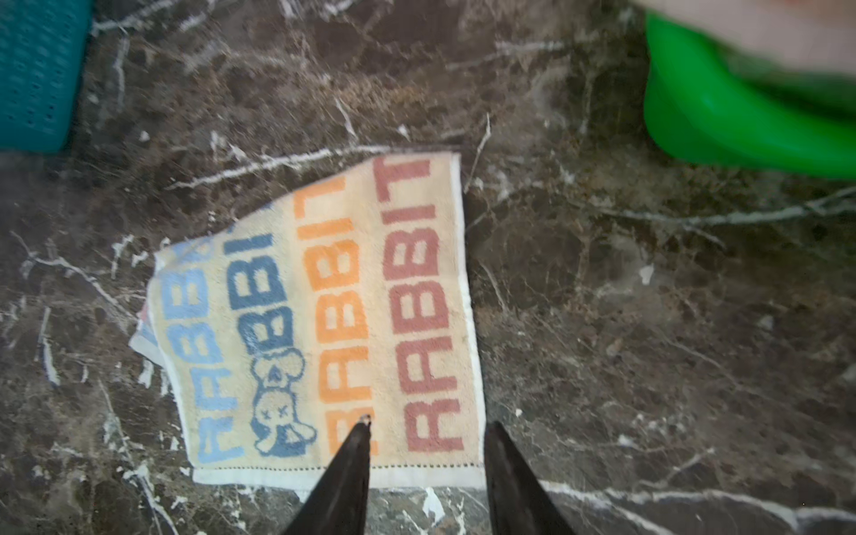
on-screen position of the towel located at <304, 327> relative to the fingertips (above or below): Above.
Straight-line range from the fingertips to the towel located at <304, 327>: 17cm.
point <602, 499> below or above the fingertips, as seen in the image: Below.
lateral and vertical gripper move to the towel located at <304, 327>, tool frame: Left by 9cm, down by 6cm.
